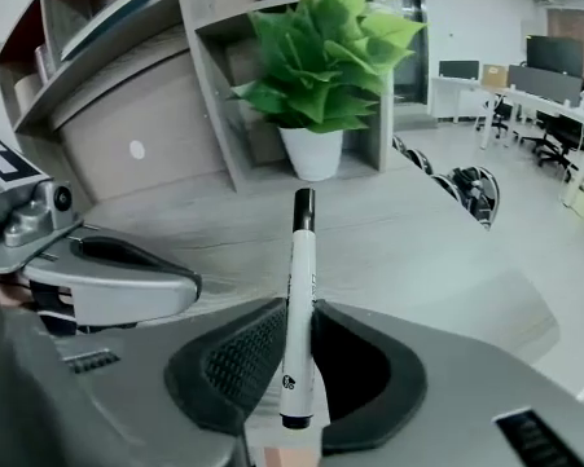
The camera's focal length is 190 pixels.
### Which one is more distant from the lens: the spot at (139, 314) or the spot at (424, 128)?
the spot at (424, 128)

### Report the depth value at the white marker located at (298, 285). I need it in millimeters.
116 millimetres

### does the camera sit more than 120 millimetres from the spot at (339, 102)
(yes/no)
yes

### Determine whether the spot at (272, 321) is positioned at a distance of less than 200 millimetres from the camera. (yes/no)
yes

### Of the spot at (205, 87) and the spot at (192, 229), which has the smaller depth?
the spot at (205, 87)

